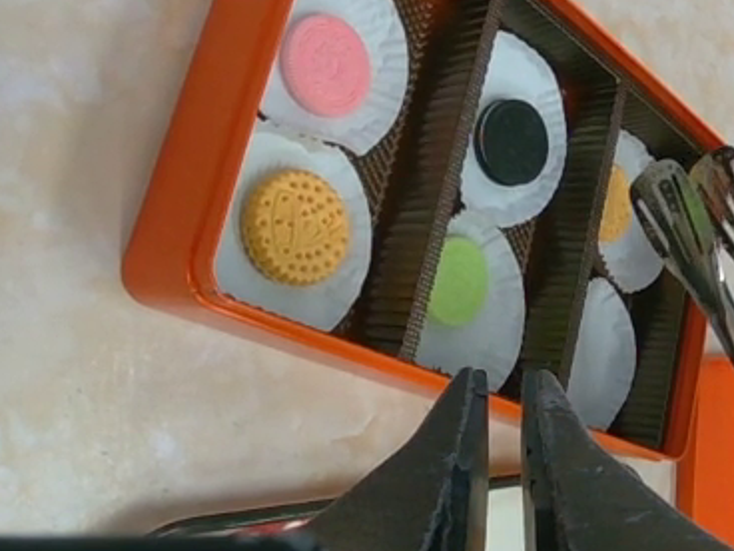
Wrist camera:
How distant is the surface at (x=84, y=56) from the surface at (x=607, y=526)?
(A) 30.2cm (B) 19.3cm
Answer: (A) 30.2cm
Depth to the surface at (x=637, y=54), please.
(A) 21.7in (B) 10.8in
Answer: (A) 21.7in
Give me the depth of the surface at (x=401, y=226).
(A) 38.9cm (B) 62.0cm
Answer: (A) 38.9cm
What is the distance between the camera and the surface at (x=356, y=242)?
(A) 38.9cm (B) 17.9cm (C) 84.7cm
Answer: (A) 38.9cm
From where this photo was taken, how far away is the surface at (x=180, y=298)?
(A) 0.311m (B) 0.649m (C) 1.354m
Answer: (A) 0.311m
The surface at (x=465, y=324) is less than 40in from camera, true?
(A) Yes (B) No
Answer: (A) Yes
